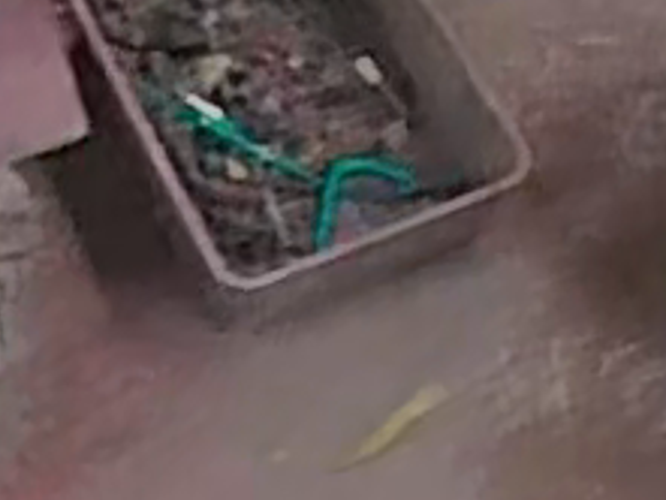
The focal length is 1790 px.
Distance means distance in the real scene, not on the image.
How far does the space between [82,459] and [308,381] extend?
0.190 metres

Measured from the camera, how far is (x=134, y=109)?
4.710 feet

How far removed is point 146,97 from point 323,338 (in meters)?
0.248

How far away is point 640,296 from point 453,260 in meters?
0.165

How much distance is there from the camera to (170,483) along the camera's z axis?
1.404 m

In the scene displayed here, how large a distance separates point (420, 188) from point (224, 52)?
0.673 ft

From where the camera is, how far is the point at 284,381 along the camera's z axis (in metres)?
1.445

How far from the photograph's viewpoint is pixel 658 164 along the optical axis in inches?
61.96

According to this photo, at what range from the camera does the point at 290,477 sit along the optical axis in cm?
141.6

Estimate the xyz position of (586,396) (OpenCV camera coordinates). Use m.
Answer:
(0.203, 0.117, 1.439)

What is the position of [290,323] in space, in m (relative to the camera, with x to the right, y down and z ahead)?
(-0.034, 0.060, 1.458)

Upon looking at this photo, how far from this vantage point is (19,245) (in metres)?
1.454

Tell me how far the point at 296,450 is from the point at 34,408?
0.209 meters

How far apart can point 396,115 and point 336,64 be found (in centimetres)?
7.0

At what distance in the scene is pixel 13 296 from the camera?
4.753 feet

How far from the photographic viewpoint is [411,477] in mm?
1420

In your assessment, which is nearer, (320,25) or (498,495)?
(498,495)

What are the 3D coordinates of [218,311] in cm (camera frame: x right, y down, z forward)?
(-9.2, 5.0, 144.9)

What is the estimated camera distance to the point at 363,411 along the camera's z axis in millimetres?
1440
